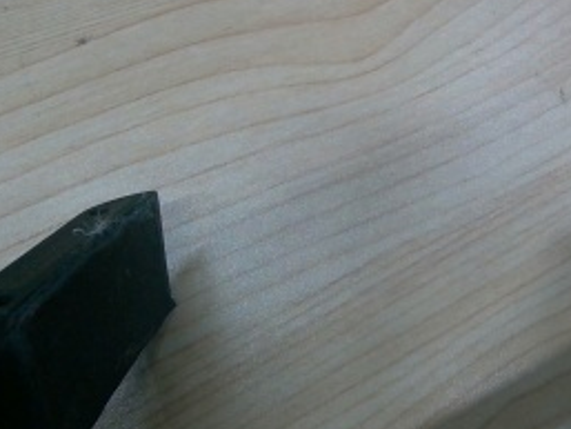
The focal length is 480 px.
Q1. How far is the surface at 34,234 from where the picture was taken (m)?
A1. 0.111 metres

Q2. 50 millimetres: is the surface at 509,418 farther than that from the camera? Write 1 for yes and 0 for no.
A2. 1

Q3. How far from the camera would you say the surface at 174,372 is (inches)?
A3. 3.8 inches

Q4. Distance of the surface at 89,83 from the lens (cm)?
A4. 12.6 centimetres

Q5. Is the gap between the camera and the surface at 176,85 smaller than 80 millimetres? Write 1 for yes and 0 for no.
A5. 0

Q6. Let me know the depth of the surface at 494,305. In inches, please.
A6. 3.6 inches

